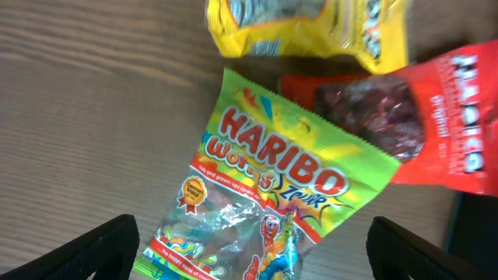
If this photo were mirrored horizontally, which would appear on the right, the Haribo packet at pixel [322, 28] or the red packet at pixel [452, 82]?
the Haribo packet
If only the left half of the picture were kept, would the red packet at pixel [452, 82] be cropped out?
yes
